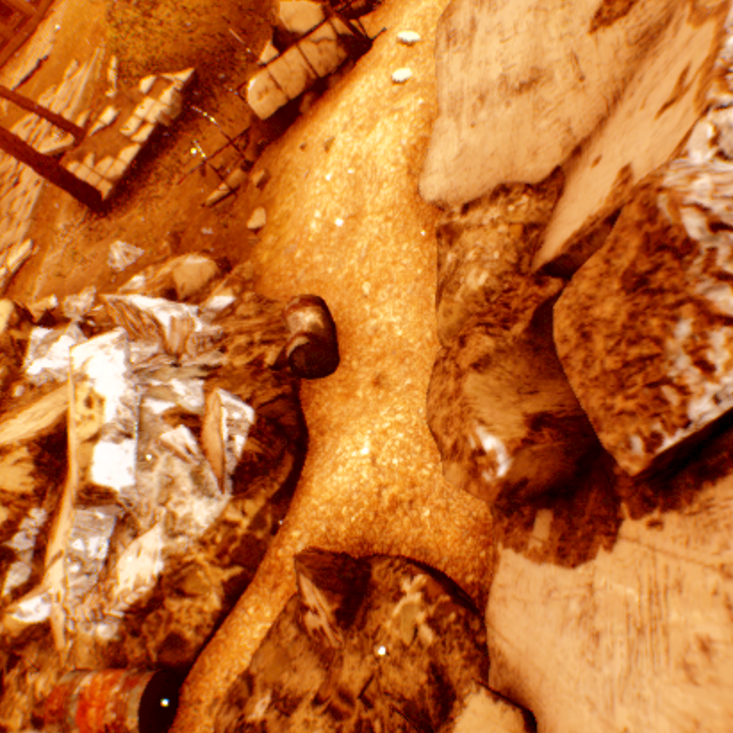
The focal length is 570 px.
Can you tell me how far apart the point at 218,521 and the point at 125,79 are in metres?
16.0

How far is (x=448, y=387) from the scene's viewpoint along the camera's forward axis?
12.3 ft

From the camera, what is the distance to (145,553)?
5538 mm

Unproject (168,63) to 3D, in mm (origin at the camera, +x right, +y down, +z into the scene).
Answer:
(-4638, -7212, 14461)

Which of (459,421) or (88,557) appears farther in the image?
(88,557)

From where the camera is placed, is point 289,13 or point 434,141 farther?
point 289,13

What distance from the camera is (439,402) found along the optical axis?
3.80 metres

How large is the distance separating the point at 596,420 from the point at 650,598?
85cm

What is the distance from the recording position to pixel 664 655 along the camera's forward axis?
229 cm

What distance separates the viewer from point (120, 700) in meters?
4.72

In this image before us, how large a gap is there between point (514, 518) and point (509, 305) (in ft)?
4.98

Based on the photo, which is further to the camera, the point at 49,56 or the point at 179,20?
the point at 49,56

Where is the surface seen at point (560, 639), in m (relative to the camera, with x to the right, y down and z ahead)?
(1.07, 1.50, 2.99)

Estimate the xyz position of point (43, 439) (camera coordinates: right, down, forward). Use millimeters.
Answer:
(-3976, 926, 7507)

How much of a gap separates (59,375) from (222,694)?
6.28 meters

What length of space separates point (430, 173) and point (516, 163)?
3.81ft

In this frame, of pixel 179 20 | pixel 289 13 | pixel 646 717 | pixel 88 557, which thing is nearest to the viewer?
pixel 646 717

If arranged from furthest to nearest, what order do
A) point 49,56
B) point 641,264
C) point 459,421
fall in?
point 49,56 → point 459,421 → point 641,264

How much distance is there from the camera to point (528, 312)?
3.83 meters

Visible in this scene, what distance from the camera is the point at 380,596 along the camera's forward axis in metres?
4.30

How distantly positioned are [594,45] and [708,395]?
3562mm

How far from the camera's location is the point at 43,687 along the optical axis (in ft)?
19.4

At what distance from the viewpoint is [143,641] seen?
5411mm
